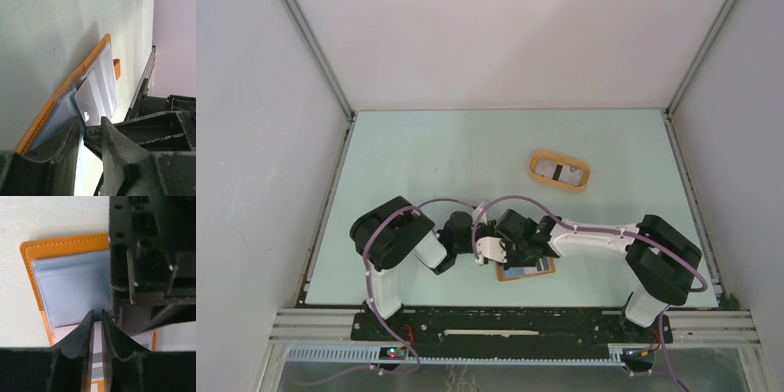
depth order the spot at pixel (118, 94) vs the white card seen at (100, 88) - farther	The spot at pixel (118, 94).
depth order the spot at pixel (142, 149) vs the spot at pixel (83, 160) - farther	The spot at pixel (83, 160).
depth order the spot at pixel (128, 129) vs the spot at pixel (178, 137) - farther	The spot at pixel (128, 129).
